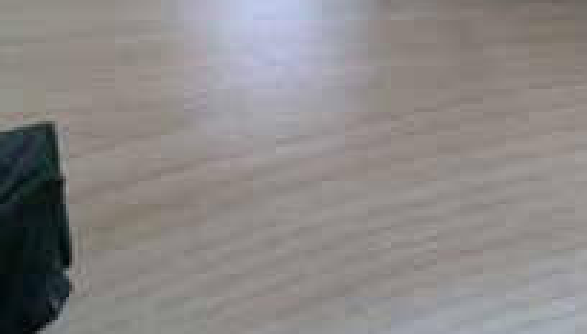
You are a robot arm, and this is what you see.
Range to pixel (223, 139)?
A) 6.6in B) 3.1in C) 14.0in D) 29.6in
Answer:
A)
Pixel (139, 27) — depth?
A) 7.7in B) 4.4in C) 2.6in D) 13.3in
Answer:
A)
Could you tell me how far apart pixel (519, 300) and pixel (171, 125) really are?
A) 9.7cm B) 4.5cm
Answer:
A)
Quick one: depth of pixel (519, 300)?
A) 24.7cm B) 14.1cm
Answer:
B)
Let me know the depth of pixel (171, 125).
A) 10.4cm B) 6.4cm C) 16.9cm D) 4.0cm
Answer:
C)
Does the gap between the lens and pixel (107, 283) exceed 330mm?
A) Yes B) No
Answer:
B)
